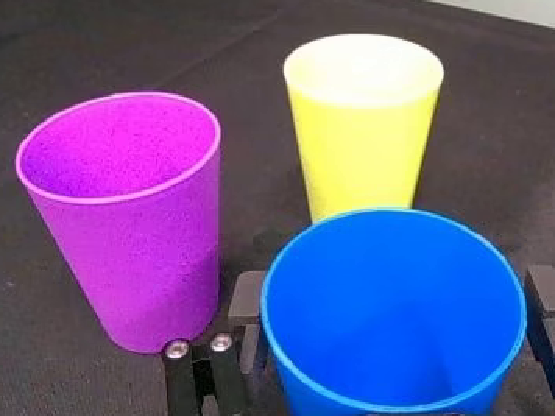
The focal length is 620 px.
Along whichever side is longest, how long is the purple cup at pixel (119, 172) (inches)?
I make the purple cup at pixel (119, 172) about 3.6 inches.
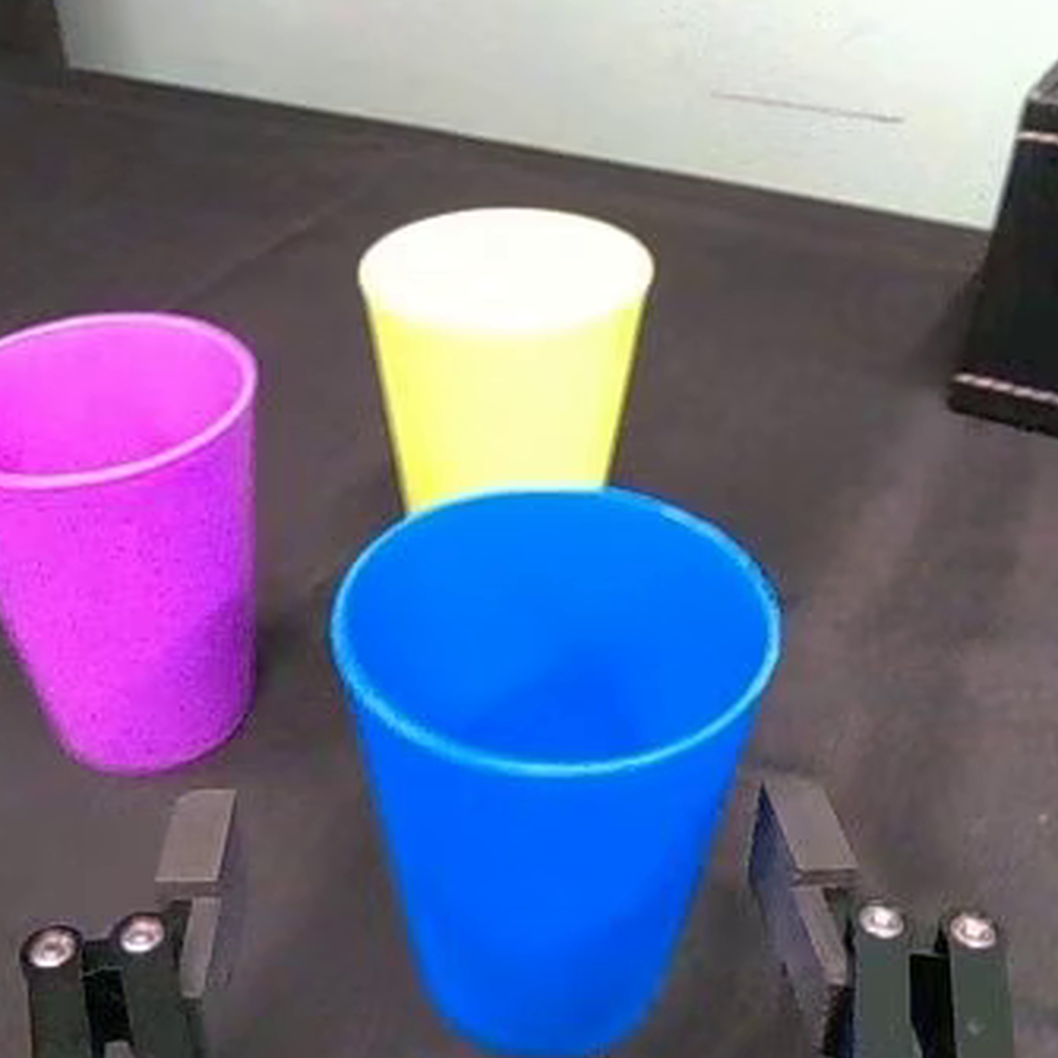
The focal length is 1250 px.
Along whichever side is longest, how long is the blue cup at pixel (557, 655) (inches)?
I make the blue cup at pixel (557, 655) about 3.5 inches.
